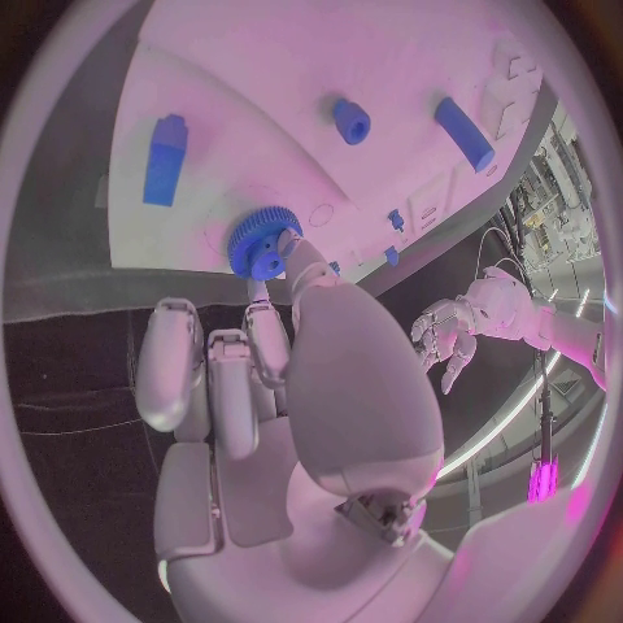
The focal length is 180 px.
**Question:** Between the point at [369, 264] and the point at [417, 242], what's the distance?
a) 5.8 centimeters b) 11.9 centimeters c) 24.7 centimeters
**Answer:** b

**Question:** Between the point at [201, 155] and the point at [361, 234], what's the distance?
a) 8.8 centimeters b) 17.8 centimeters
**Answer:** b

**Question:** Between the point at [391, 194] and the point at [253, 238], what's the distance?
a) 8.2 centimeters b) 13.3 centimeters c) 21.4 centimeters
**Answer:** b

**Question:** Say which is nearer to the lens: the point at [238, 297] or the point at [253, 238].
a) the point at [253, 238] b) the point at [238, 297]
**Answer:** a

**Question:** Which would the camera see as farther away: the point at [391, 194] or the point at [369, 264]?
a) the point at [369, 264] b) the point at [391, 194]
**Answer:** a

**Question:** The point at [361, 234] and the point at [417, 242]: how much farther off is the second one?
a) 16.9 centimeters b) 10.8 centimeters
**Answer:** b

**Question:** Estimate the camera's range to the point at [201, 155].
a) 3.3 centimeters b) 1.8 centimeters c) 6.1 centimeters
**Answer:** c

